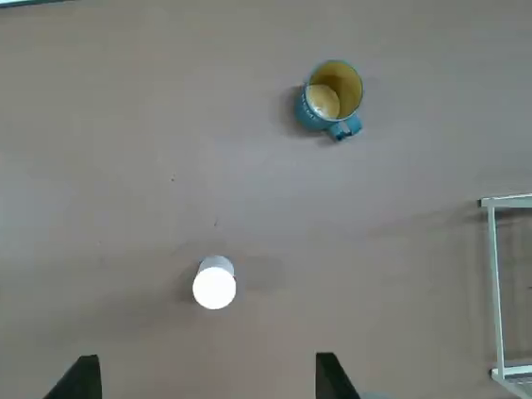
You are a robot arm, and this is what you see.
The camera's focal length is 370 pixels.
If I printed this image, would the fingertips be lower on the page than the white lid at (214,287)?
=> Yes.
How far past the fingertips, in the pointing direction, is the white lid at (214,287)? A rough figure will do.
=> 32 cm ahead.
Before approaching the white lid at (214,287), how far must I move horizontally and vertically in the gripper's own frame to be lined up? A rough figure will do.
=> Go 1 cm left and 6 cm down.
